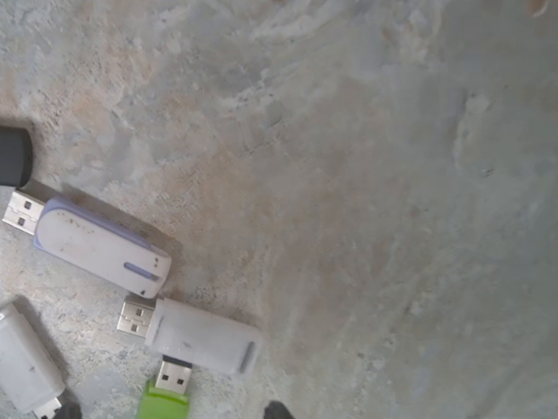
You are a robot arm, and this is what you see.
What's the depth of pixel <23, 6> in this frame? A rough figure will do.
Roughly 11 cm.

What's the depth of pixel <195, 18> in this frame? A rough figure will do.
Roughly 12 cm.

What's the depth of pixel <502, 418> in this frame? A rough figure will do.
Roughly 19 cm.

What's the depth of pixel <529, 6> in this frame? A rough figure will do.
Roughly 16 cm.

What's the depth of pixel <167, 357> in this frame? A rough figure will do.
Roughly 14 cm.

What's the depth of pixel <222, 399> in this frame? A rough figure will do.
Roughly 15 cm.

